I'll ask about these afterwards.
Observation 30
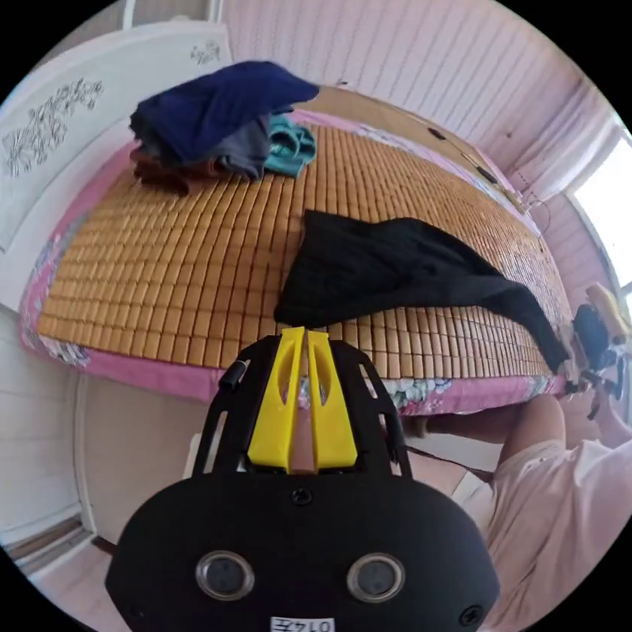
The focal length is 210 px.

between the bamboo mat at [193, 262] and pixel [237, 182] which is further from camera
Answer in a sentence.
Looking at the bamboo mat at [193, 262] and pixel [237, 182], the one further back is pixel [237, 182].

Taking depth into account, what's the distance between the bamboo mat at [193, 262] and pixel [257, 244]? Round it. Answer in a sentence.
The distance separating the bamboo mat at [193, 262] and pixel [257, 244] is roughly 15 centimetres.

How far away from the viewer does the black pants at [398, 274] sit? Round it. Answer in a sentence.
The black pants at [398, 274] lie at roughly 50 centimetres from the camera.

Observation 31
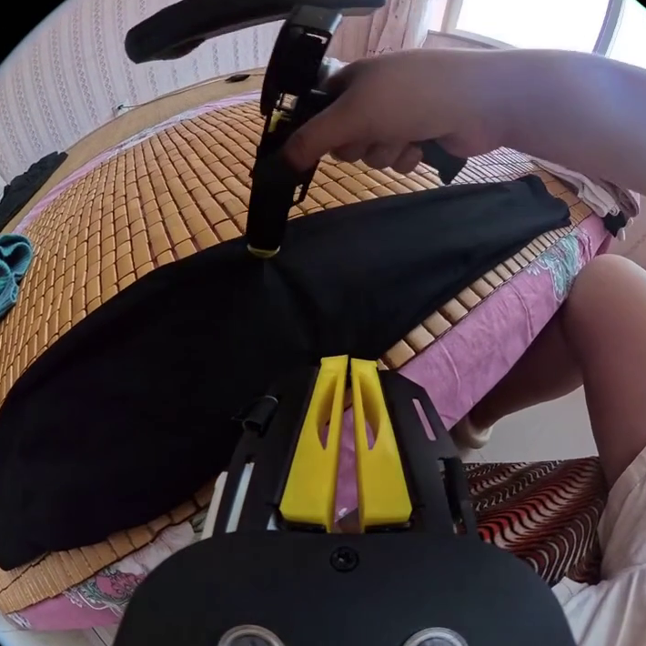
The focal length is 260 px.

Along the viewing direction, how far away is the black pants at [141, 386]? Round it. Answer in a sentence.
The black pants at [141, 386] have a depth from the camera of 23 centimetres.

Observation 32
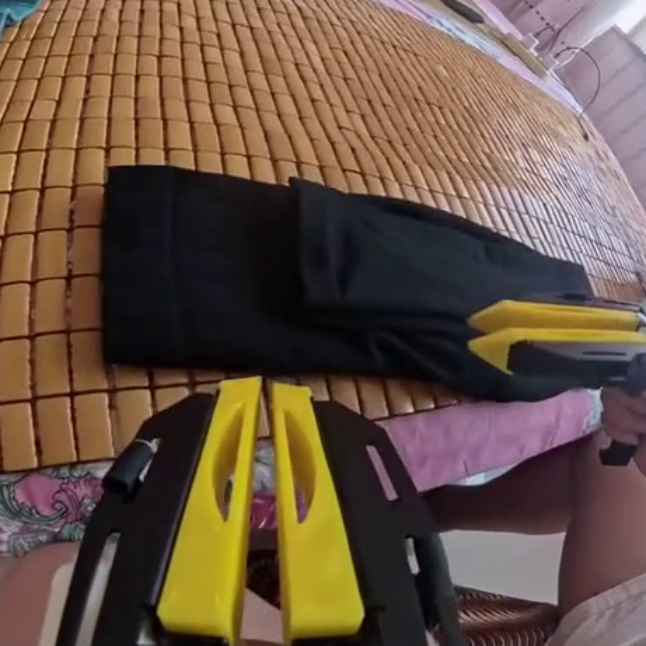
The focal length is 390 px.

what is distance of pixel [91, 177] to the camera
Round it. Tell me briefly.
The z-distance from the camera to pixel [91, 177] is 36 centimetres.

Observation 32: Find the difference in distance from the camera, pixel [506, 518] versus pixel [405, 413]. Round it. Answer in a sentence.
The depth of pixel [506, 518] exceeds that of pixel [405, 413] by 42 centimetres.

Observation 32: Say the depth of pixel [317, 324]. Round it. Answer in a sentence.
Seen from the camera, pixel [317, 324] lies at a depth of 39 centimetres.

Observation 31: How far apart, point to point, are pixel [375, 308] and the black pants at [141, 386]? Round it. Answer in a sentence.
The segment joining pixel [375, 308] and the black pants at [141, 386] has a length of 27 centimetres.

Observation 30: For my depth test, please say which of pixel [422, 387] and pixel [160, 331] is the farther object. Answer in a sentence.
Of pixel [422, 387] and pixel [160, 331], the one with the larger depth is pixel [422, 387].

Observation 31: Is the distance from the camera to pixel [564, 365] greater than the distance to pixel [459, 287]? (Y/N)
Y.

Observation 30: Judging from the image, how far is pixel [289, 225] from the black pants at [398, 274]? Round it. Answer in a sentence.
Taking depth into account, pixel [289, 225] and the black pants at [398, 274] are 30 centimetres apart.

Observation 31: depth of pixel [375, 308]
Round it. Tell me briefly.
Measured from the camera, pixel [375, 308] is 28 centimetres away.

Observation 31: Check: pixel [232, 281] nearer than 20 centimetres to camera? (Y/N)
N.

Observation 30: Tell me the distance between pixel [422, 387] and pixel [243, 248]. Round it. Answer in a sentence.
Measured in 3D, the distance from pixel [422, 387] to pixel [243, 248] is 53 centimetres.

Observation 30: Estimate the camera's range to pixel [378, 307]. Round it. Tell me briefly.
The depth of pixel [378, 307] is 45 centimetres.

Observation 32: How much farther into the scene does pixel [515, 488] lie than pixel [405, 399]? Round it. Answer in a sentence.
Along the depth axis, pixel [515, 488] lies beyond pixel [405, 399] by 40 centimetres.

